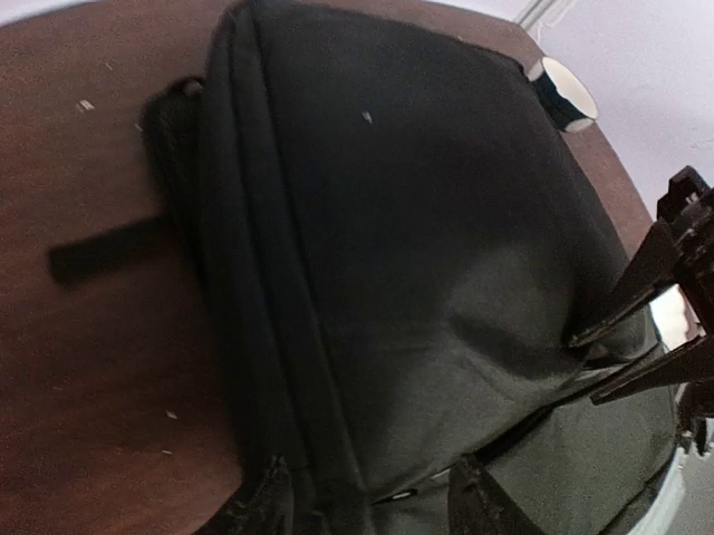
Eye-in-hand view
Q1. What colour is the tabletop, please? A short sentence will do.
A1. The tabletop is brown.

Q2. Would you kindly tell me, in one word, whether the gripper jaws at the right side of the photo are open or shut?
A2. Open

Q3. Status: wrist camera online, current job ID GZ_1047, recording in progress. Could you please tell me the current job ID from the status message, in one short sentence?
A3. The current job ID is GZ_1047.

Q4. How much distance separates the camera from the point at (490, 292), in cm? No need to be exact. Say it as you would aloud.
A4. Sixteen centimetres

Q5. what depth is the black strap located at (106, 251) at
Report lengths in cm. No need to be exact. Say it as you would aloud.
A5. Nineteen centimetres

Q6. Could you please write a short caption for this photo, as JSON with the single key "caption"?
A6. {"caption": "A black fabric bag on a brown table, with robot grippers close by"}

